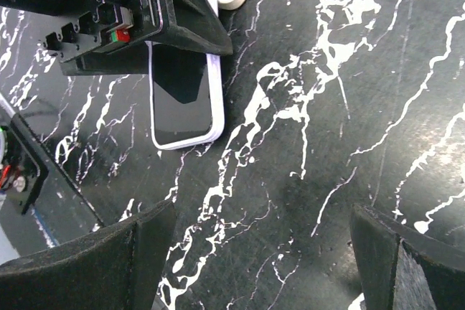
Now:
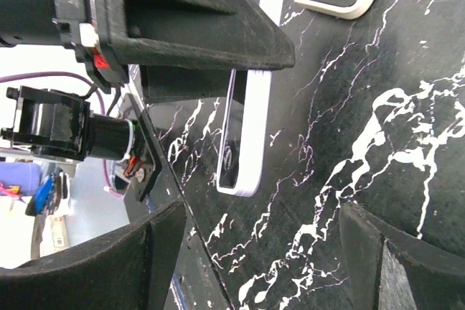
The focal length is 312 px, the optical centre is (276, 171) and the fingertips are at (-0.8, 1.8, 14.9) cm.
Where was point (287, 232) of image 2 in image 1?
[196, 198]
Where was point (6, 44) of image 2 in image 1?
out of view
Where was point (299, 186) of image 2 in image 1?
[202, 155]
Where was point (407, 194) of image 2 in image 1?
[291, 141]
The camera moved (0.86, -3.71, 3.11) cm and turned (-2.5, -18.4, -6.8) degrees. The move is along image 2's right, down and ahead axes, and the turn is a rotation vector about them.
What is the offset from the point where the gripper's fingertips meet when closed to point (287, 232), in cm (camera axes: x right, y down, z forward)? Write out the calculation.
Same point in image 1: (196, 198)
Lens distortion: small
Without the rotation = (196, 198) rotated by (2.5, 18.4, 6.8) degrees = (296, 180)
Parallax in y = 180 − 232 = -52 px
Pixels from centre = 180 − 171 = 9 px
Depth = (focal length × move down − pixels from centre × move ahead) ÷ parallax = (312 × (-3.71) − 9 × 3.11) ÷ (-52) = (-1157.52 − 27.99) ÷ (-52) = -1185.51 ÷ (-52) = 22.8 cm
Right of the camera = (x − centre x) × depth ÷ focal length = (287 − 276) × 22.8 ÷ 312 = 0.8 cm
Down from the camera = (y − centre y) × depth ÷ focal length = (232 − 171) × 22.8 ÷ 312 = 4.5 cm
Offset = (right, down, depth) − fingertips = (0.8, 4.5, 22.8) − (-0.8, 1.8, 14.9) = (1.6, 2.7, 7.9) cm
Between the fingers? no
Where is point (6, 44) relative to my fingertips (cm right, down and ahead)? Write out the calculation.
Same point in image 1: out of view, so can't triangulate
Estimated depth ≈ 14.8 cm
Right of the camera ≈ -13.0 cm
Down from the camera ≈ -6.1 cm
Offset = (right, down, depth) − fingertips = (-13.0, -6.1, 14.8) − (-0.8, 1.8, 14.9) = (-12.2, -7.9, -0.1) cm
Between the fingers? no
